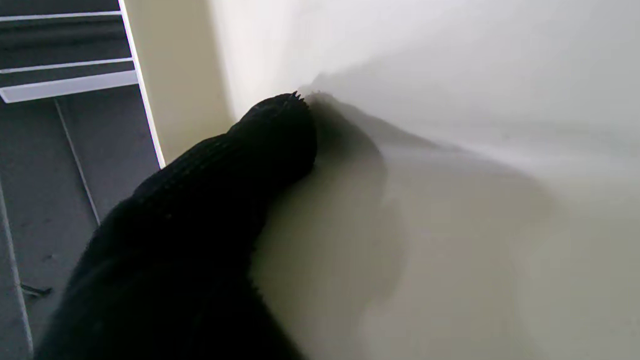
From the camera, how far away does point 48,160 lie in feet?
7.239

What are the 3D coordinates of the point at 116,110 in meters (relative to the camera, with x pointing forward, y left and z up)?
(2.528, 1.580, 0.541)

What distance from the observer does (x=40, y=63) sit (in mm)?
2186

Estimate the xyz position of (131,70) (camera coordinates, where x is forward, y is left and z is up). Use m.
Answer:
(2.434, 1.408, 0.819)

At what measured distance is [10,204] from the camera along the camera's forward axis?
203.8cm

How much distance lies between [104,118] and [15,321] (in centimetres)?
142.4

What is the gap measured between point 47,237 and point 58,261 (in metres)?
0.173

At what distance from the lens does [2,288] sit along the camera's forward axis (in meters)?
1.920

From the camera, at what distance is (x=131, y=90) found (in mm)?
2628

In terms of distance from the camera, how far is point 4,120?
2.133 metres

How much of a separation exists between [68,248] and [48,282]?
0.224m

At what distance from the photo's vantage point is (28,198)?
2.094 m

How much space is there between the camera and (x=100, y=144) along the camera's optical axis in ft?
7.900

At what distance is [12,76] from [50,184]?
757 mm

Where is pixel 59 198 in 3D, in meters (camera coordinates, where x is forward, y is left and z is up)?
(2.182, 1.751, -0.124)

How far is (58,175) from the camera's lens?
221.2 cm
